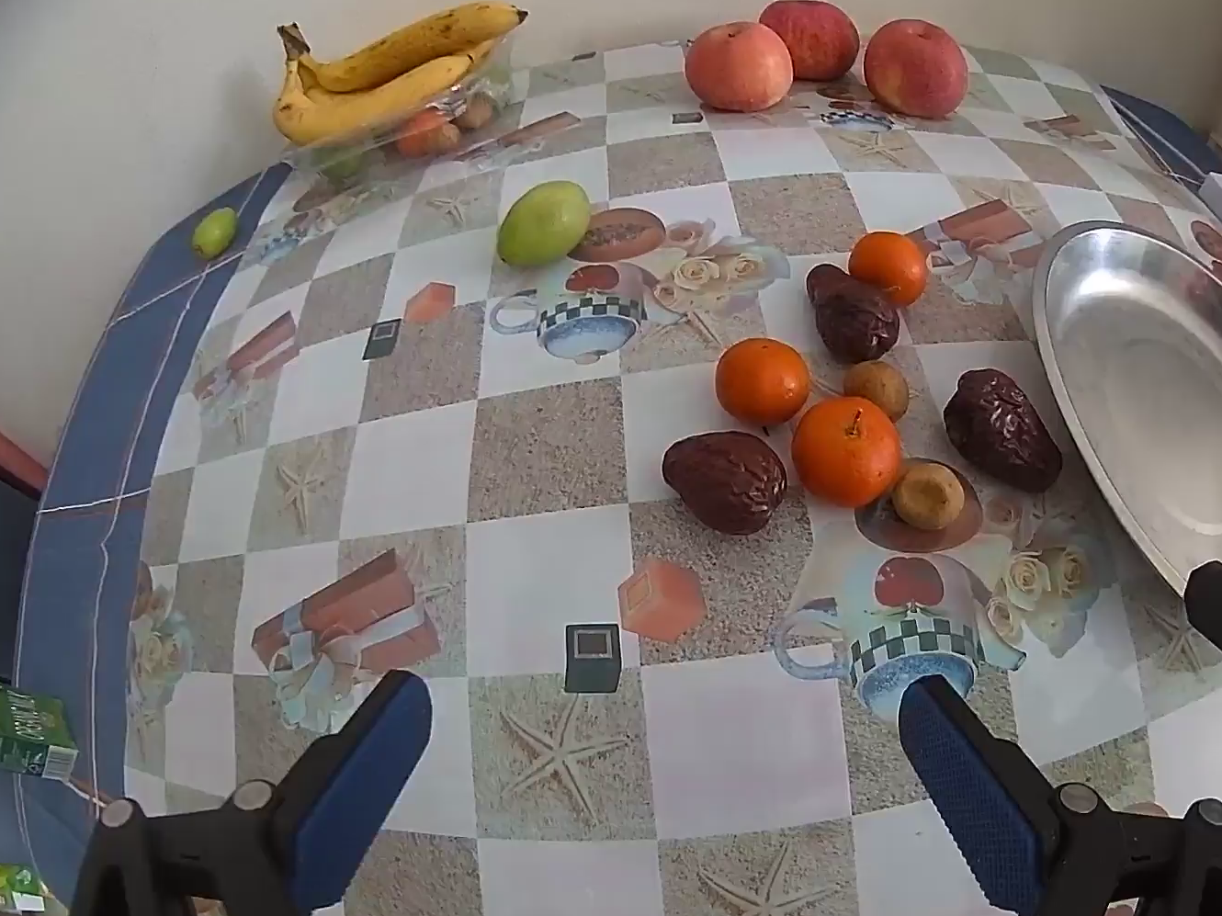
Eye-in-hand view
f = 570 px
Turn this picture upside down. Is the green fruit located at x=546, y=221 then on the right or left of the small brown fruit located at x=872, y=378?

right

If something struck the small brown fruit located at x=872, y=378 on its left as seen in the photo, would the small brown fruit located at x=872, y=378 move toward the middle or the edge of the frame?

the edge

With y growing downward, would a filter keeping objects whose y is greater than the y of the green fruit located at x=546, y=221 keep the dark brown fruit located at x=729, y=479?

yes

